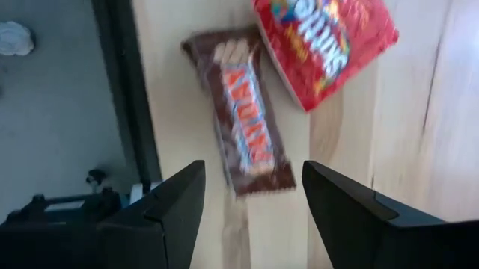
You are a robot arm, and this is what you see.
Between the claim that the brown PayDay bar is further left than the red candy located at <326, 36> and the claim that the red candy located at <326, 36> is further left than the brown PayDay bar, which is mistaken, the first claim or the second claim?
Answer: the second claim
If you counted objects on each side of the photo's vertical midline, which side's count, left or right, would include the red candy located at <326, 36>?
Answer: right
